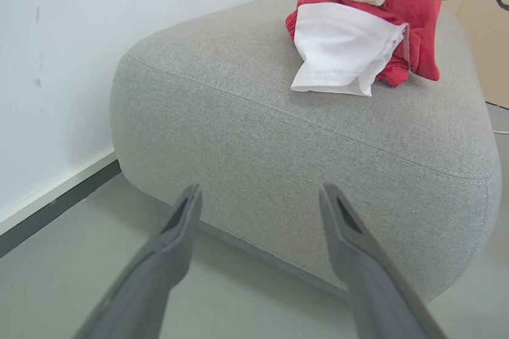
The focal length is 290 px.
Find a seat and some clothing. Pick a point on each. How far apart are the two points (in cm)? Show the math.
Seat: at (294, 153), depth: about 34.3 cm
Clothing: at (350, 44), depth: about 31.3 cm
Difference in the image plane: about 12.8 cm
Depth difference = 34.3 - 31.3 = 3.0 cm
Straight-line distance = sqrt(difference in the image plane^2 + depth difference^2) = sqrt(12.8^2 + 3.0^2) = 13.1 cm
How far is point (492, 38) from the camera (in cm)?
110.2
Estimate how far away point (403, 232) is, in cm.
33.1
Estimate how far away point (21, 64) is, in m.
0.397
